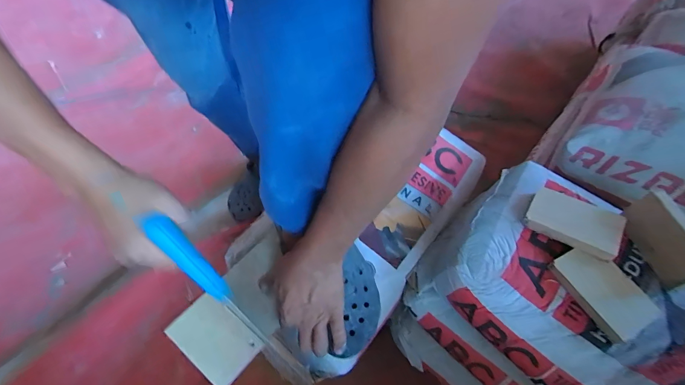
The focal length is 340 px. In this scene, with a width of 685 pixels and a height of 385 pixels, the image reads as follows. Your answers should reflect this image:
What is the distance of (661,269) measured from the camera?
469 mm

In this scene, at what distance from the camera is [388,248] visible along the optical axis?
0.609 metres

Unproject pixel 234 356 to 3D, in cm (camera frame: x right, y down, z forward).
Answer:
(-14.8, 22.5, 47.0)

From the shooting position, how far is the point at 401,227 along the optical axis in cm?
63.2

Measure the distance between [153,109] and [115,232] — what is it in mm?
1091

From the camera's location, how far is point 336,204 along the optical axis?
35.3 centimetres

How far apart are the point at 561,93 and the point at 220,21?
125.3cm

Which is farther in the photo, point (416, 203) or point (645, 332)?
point (416, 203)

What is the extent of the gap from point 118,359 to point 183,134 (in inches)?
30.96

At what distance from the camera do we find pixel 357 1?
19.6 cm

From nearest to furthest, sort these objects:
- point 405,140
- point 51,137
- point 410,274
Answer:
point 405,140
point 51,137
point 410,274

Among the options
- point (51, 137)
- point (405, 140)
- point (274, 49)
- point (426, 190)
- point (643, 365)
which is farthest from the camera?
point (426, 190)

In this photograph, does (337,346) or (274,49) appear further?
(337,346)

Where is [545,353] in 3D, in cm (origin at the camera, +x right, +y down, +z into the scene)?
(26.4, 21.0, 44.7)

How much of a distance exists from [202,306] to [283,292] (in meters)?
0.142

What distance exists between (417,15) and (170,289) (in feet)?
3.067

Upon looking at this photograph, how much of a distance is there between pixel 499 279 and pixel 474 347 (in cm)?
13.2

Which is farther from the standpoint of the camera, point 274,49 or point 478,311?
point 478,311

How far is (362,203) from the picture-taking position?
318mm

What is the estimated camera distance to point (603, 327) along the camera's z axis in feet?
1.428

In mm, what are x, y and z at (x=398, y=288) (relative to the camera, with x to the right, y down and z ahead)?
(96, 165, 590)

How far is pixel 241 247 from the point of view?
1.926ft

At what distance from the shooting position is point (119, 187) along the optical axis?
349 millimetres
